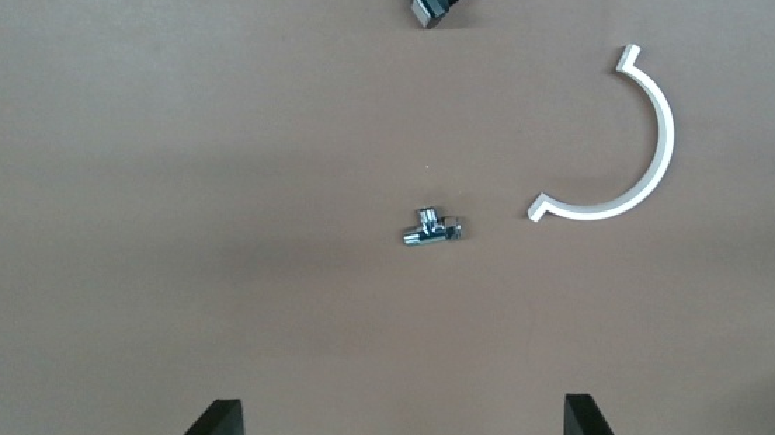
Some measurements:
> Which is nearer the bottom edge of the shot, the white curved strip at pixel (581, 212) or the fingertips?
the fingertips
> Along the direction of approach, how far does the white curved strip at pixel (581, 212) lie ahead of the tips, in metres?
0.401
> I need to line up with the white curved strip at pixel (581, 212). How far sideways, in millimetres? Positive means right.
155
